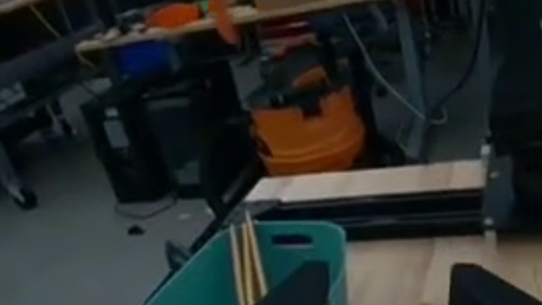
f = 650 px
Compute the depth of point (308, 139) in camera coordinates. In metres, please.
2.76 m
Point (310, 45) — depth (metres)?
2.94 m
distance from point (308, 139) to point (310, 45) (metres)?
0.46 m
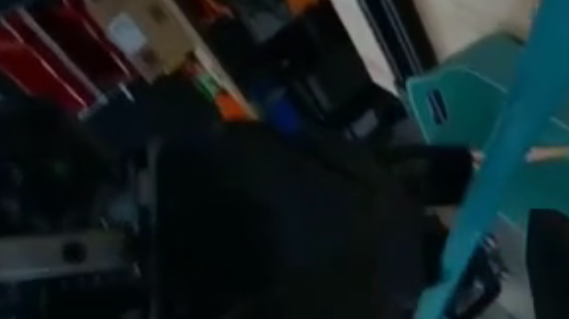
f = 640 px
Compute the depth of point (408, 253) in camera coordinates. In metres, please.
0.13 m
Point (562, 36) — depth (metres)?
0.09 m
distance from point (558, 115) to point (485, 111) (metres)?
0.14 m
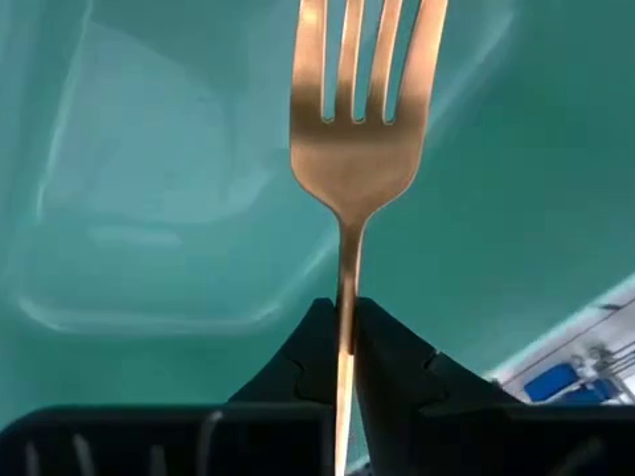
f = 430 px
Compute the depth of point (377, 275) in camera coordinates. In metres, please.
0.15 m
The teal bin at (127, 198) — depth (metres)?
0.13 m
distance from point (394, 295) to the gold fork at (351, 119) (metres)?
0.07 m
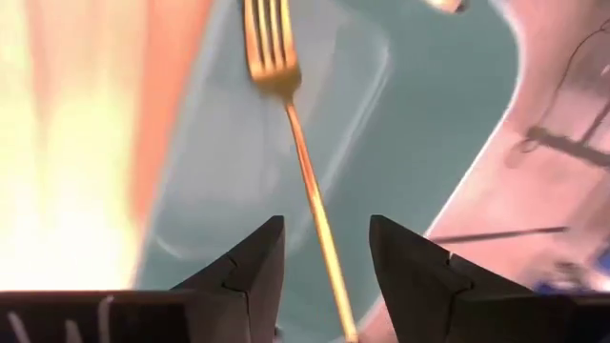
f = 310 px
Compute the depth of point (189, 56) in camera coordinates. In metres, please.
0.15 m
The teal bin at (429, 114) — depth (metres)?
0.18 m
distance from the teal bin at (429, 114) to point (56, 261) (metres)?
0.22 m
